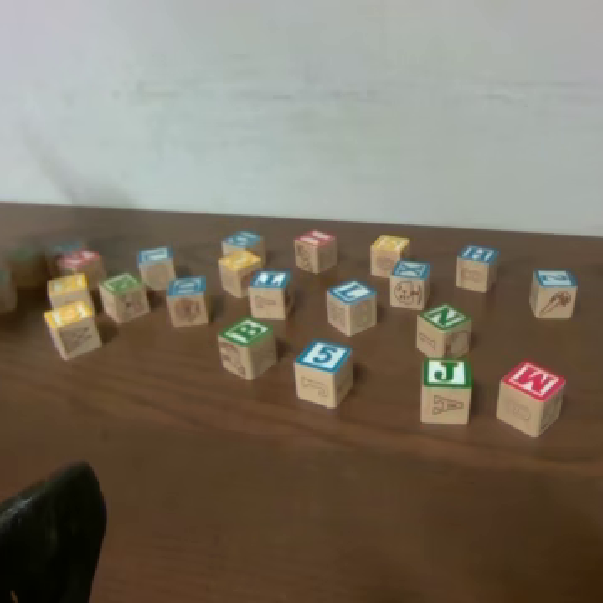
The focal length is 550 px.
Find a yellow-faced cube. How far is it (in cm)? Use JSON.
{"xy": [71, 319], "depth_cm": 41.4}
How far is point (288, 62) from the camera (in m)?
0.57
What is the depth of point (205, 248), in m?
0.59
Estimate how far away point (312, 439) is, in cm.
34.0
